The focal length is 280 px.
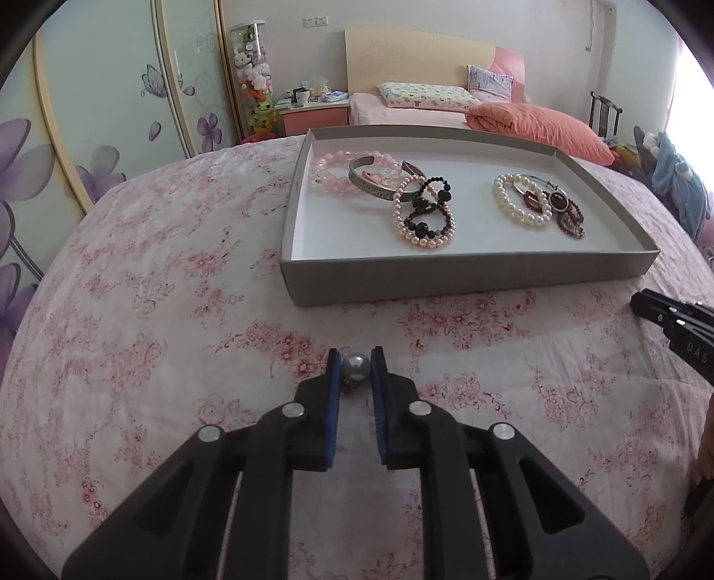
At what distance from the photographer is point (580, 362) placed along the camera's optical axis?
117 mm

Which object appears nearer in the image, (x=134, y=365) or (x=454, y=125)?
(x=134, y=365)

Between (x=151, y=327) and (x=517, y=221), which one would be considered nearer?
(x=151, y=327)

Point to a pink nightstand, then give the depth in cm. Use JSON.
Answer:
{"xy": [317, 116], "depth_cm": 153.7}

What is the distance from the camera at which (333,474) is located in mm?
95

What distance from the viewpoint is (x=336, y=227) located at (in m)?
0.19

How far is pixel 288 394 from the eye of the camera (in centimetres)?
11.8

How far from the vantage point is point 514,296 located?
150 mm

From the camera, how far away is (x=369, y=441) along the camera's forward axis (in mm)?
104

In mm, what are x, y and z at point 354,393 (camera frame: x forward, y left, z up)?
(119, 0, -47)

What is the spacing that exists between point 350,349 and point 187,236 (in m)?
0.17

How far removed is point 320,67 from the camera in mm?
1503

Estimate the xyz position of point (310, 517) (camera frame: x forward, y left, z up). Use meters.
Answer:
(0.082, 0.019, -0.093)

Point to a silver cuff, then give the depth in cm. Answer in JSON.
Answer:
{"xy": [379, 179], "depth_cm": 21.3}

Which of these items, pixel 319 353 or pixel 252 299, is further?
pixel 252 299

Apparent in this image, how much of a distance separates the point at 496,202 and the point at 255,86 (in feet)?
6.44

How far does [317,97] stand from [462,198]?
6.155ft

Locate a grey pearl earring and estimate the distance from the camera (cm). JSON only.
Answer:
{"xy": [356, 366], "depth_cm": 11.7}

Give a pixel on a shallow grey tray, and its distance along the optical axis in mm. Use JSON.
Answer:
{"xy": [446, 277], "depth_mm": 134}

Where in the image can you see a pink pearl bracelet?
[422, 214]

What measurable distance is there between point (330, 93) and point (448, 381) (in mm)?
2078

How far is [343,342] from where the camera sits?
0.14 meters
